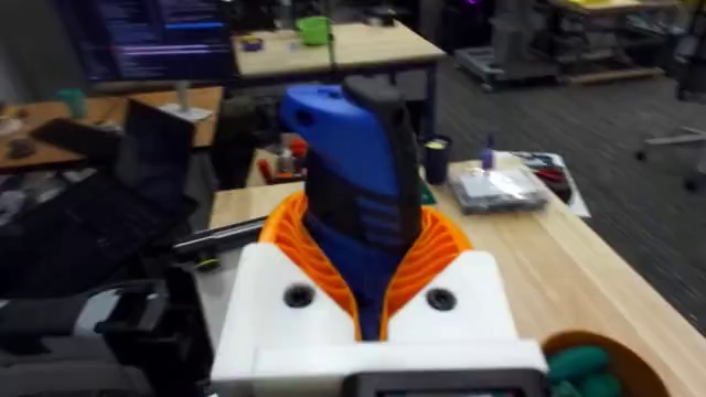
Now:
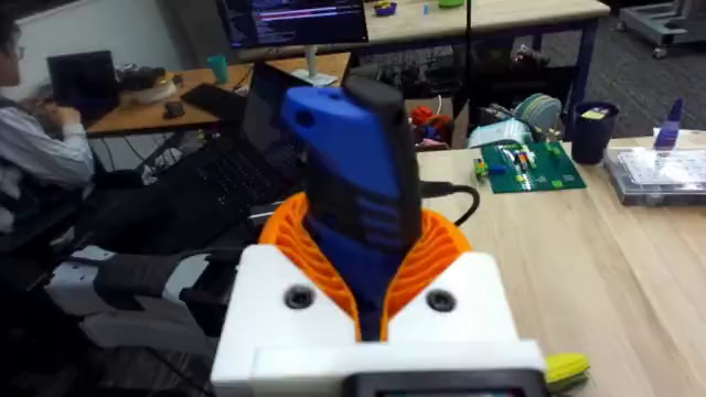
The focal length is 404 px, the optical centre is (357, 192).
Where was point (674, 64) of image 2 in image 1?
[499, 97]
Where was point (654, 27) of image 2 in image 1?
[480, 66]
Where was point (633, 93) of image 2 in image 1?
[471, 121]
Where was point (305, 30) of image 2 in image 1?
[174, 65]
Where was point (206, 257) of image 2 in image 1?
[117, 291]
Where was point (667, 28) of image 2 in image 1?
[489, 68]
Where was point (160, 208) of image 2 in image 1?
[22, 259]
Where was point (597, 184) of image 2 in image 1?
[444, 200]
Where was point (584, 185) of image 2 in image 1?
[434, 202]
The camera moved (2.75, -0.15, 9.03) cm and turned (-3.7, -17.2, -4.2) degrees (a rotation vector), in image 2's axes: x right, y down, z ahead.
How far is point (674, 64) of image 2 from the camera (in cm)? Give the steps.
In image 1: (499, 97)
Lens distortion: small
Without the rotation = (499, 97) rotated by (3.7, 17.2, 4.2) degrees = (671, 67)
Parallax in x = 671 - 674 = -3 px, too small to triangulate
Estimated depth ≈ 322.6 cm
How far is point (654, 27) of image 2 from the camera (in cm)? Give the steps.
In image 1: (480, 66)
Lens distortion: small
Without the rotation = (480, 66) rotated by (3.7, 17.2, 4.2) degrees = (649, 30)
Parallax in x = 649 - 654 = -5 px, too small to triangulate
Estimated depth ≈ 351.2 cm
